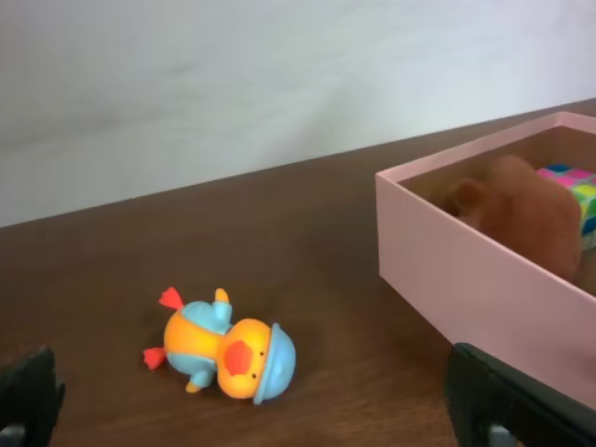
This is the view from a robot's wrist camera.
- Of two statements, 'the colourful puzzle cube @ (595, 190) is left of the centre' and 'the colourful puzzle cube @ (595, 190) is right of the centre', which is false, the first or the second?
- the first
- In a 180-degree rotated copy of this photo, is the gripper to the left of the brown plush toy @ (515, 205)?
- no
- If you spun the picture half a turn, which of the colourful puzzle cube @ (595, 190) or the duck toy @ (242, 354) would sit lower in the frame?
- the colourful puzzle cube
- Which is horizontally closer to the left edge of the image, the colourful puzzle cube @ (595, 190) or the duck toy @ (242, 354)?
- the duck toy
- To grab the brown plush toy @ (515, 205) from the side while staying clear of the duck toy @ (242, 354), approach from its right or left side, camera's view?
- right
